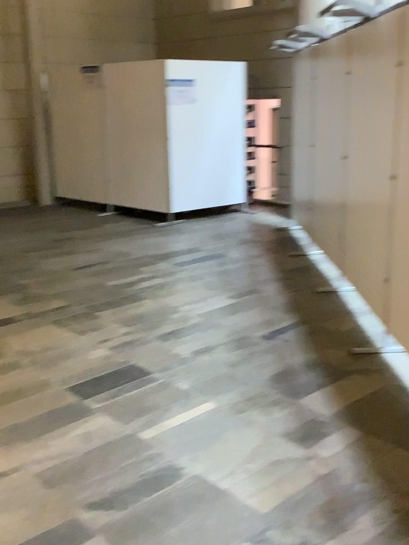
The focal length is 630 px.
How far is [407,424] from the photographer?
9.64 feet

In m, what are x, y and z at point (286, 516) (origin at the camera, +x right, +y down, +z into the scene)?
(0.30, 0.90, 2.33)

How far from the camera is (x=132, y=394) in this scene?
3.30 m

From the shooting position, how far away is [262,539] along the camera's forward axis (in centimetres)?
221

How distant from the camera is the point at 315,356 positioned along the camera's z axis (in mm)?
3744

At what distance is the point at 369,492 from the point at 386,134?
1958 millimetres

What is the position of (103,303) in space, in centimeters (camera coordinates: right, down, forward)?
(-76, 23, 471)

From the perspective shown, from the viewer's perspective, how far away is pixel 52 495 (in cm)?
247

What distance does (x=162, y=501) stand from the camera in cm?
242

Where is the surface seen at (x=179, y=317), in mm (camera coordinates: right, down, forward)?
(-172, 318, 4408)

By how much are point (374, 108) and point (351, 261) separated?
1.23m

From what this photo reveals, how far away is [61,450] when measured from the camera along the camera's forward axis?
2779mm

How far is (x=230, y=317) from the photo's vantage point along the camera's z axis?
14.4 feet

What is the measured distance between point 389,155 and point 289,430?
1.60m

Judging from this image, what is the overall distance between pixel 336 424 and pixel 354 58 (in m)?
2.46

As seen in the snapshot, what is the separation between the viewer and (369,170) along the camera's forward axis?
12.6ft
